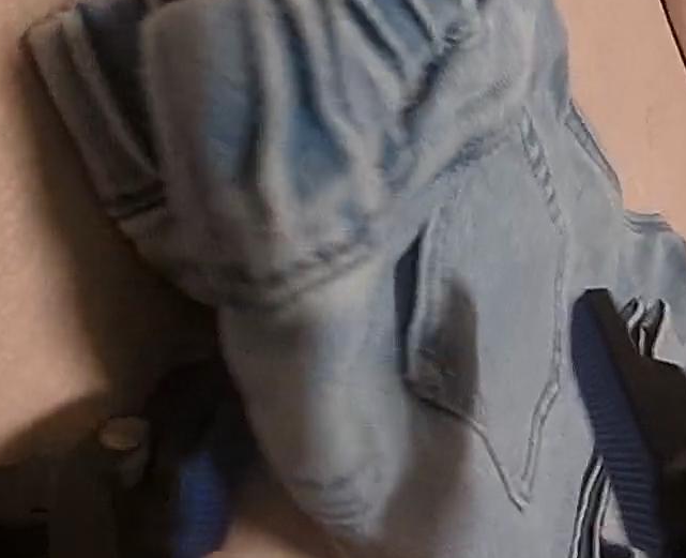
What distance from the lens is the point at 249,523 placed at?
11.2cm

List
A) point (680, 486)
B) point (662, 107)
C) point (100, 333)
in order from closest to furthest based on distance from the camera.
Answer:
point (680, 486)
point (100, 333)
point (662, 107)

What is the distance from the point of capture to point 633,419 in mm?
82

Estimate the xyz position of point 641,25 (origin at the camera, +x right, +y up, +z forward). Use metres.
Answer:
(0.218, 0.181, 0.416)

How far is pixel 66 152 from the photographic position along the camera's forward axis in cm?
9.0

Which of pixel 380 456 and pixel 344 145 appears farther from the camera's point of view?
pixel 380 456

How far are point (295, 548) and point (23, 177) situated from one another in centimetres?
8.2

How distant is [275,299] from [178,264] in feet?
0.065

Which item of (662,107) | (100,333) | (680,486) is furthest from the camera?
(662,107)

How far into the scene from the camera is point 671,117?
0.465m

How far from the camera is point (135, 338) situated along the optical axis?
0.321ft

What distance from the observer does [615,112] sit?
32.8cm

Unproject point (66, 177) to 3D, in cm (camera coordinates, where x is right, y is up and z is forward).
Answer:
(-4.1, 1.3, 9.0)

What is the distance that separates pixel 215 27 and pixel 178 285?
45mm

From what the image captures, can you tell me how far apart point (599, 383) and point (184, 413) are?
6.3 centimetres

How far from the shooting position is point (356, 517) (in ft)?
0.348

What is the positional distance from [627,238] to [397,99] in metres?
0.198

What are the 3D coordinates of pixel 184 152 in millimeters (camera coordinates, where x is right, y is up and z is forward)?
(-19, 14, 74)

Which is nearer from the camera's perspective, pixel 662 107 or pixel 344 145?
pixel 344 145

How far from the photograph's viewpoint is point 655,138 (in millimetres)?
404

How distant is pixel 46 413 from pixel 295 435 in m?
0.036

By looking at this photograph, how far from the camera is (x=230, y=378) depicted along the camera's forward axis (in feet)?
0.333

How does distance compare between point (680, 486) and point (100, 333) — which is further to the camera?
point (100, 333)
